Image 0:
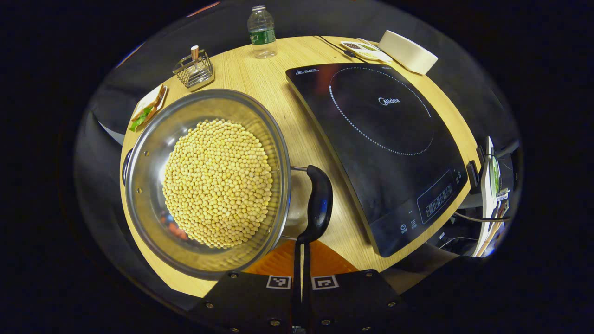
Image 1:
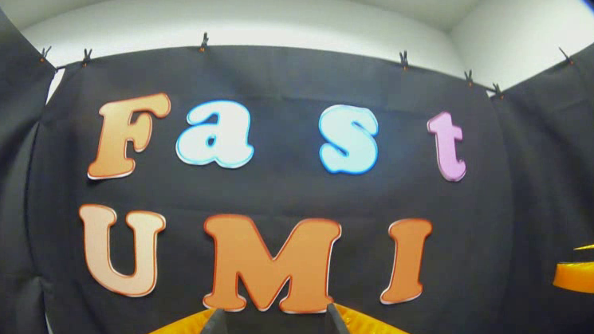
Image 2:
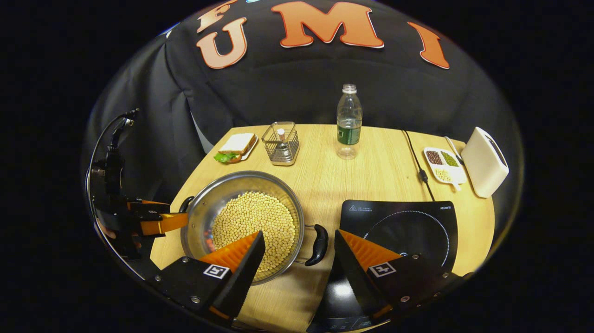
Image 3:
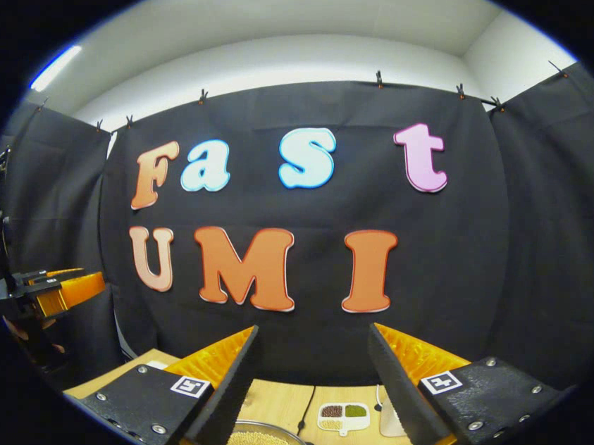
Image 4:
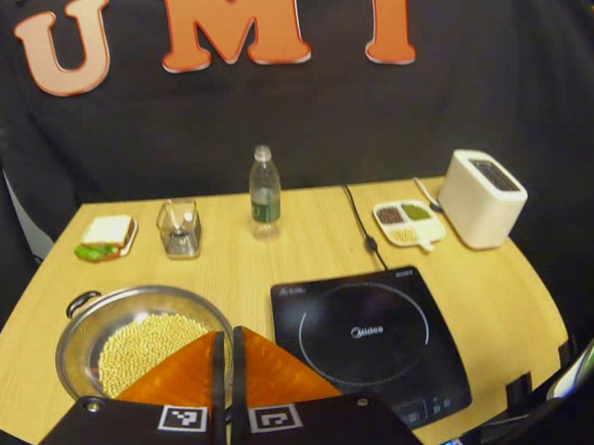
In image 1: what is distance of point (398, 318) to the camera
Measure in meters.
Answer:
0.559 metres
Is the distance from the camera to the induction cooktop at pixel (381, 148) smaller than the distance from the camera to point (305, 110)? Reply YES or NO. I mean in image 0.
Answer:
YES
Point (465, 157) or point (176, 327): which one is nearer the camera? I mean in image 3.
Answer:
point (465, 157)
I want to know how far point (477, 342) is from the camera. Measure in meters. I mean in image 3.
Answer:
0.492 metres
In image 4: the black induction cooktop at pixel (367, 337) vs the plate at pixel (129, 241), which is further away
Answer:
the plate
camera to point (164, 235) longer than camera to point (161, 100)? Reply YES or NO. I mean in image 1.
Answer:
NO
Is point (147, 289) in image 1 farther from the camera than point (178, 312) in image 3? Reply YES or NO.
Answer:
NO
